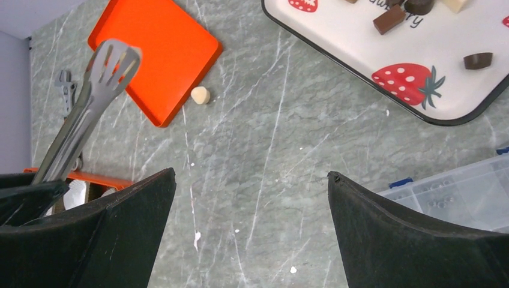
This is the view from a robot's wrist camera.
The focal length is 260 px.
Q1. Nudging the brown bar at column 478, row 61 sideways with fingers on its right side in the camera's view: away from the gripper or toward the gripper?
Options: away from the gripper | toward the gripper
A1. toward the gripper

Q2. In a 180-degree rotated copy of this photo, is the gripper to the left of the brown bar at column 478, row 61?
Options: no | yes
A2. no

